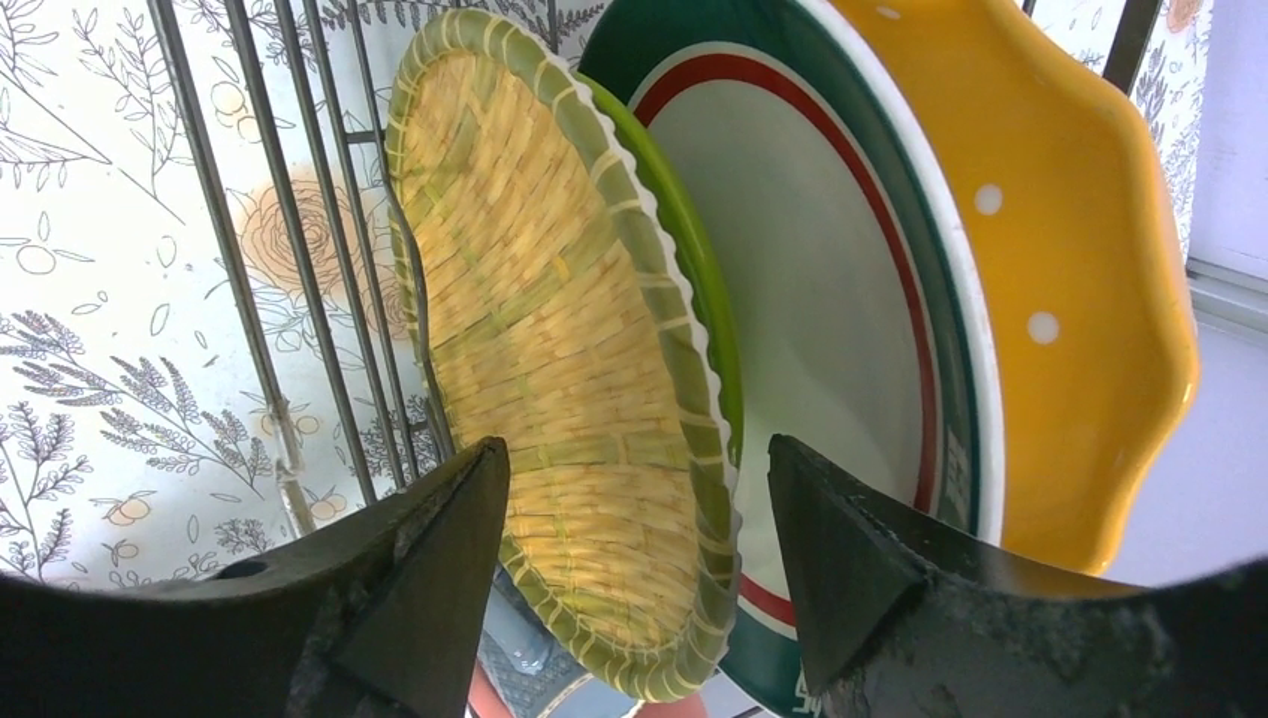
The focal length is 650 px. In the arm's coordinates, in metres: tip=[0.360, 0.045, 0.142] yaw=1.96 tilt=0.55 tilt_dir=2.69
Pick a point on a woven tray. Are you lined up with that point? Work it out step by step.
Woven tray: at (570, 340)
Where the gripper would land: (636, 445)
Error right in the picture: about -0.004 m
Error up in the picture: about 0.012 m
Picture right, in the arm's axes = (cos(yaw), sin(yaw)) = (cos(1.96), sin(1.96)) = (-0.379, 0.925)
Picture up, in the arm's axes = (-sin(yaw), cos(yaw)) = (-0.925, -0.379)
Move = error right * picture right + error up * picture up = -0.004 * (-0.379, 0.925) + 0.012 * (-0.925, -0.379) = (-0.010, -0.008) m
Target = tip + move = (0.360, 0.045) + (-0.010, -0.008) = (0.350, 0.037) m
Distance to move = sqrt((-0.010)^2 + (-0.008)^2) = 0.013 m
Lined up (within 0.02 m)? 0.013 < 0.02, so yes
